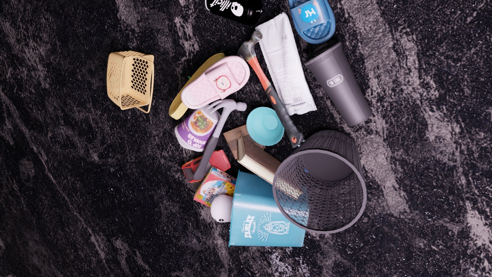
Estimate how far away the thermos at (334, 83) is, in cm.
91.9
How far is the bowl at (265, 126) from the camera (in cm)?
107.4
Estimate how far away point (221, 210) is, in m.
1.14
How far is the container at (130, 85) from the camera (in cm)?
119.1
